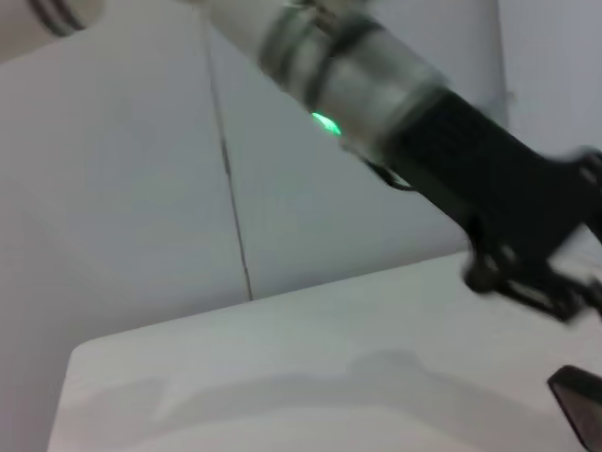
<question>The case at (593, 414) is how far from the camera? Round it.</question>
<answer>That's 37 cm.</answer>
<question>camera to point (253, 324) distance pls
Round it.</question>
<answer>Roughly 78 cm.</answer>
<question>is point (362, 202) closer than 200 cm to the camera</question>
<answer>yes</answer>
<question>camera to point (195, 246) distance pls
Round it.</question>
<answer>It's about 83 cm away.</answer>
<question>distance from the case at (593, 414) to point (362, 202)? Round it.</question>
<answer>Somewhere around 52 cm.</answer>
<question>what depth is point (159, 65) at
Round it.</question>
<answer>It's roughly 77 cm from the lens.</answer>
